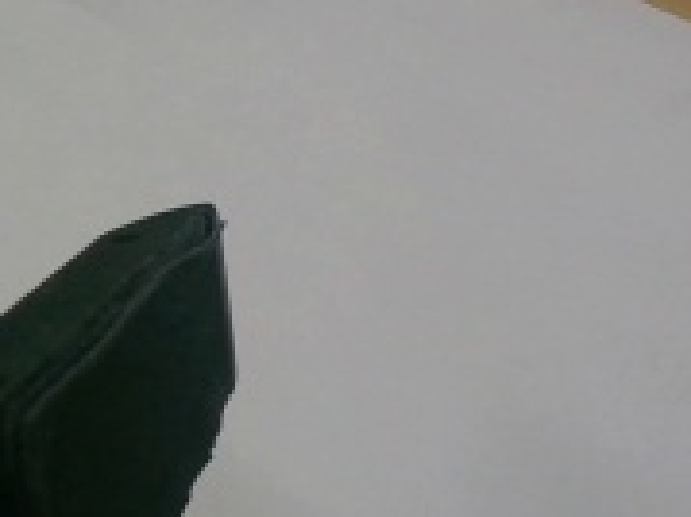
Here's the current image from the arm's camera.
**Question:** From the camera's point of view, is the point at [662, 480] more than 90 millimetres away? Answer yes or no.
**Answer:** Yes

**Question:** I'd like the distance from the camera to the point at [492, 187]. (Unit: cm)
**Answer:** About 27.9 centimetres from the camera.

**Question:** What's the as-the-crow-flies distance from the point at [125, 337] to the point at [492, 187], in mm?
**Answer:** Just about 217 millimetres.

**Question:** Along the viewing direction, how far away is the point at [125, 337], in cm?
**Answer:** Close to 7.6 centimetres.

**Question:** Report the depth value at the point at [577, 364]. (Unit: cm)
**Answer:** 22.1 centimetres or so.

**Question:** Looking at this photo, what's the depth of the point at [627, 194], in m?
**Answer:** That's 0.284 metres.

